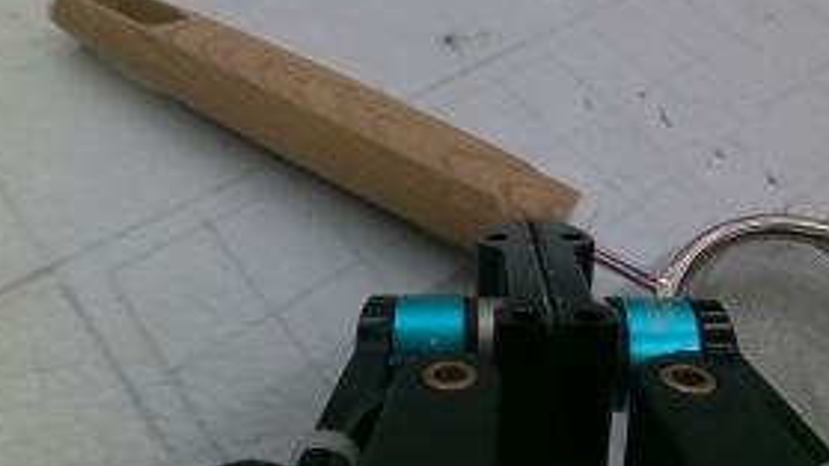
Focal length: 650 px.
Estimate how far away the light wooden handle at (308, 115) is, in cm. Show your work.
Actual size ≈ 2.1 cm
Endpoints: (287, 158), (332, 68)
Size in the image = √((332 − 287)² + (158 − 68)²) = 101 px
Depth = focal length × actual size / size in the image = 650 × 2.1 / 101 = 13.5 cm
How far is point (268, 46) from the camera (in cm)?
13.3
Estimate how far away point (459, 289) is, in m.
0.13
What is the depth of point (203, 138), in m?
0.14
